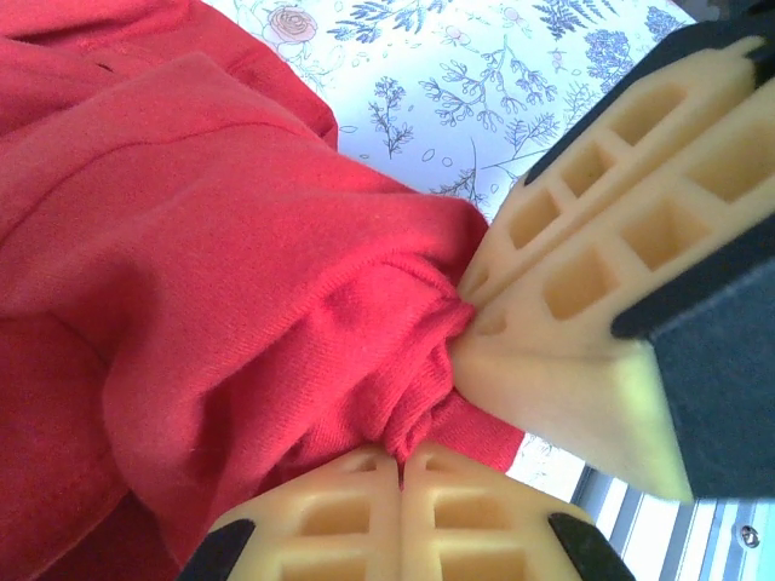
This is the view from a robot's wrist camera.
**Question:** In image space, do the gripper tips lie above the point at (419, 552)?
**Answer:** yes

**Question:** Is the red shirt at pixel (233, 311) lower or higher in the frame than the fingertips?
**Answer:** higher

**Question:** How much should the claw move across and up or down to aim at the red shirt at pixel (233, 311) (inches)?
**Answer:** 1.2 left, 1.3 up

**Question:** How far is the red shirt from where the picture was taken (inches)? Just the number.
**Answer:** 3.2

